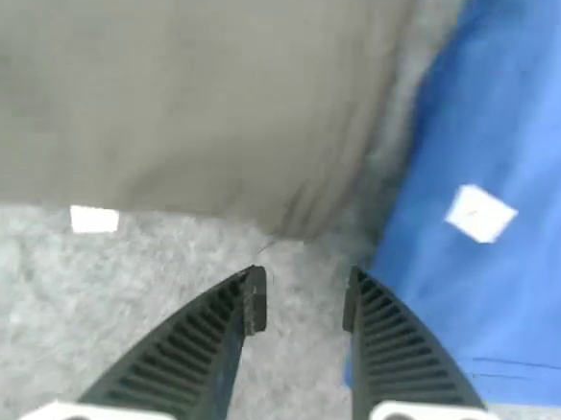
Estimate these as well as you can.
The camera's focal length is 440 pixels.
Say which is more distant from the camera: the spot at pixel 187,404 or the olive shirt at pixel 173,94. The olive shirt at pixel 173,94 is the farther one.
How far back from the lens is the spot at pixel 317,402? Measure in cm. Close to 19cm.
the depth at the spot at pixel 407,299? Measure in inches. Its depth is about 6in.
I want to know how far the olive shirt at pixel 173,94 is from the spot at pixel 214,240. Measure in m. Roughly 0.06m in a straight line.
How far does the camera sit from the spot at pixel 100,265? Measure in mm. Roughly 163mm from the viewpoint.
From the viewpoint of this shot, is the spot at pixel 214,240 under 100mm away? no
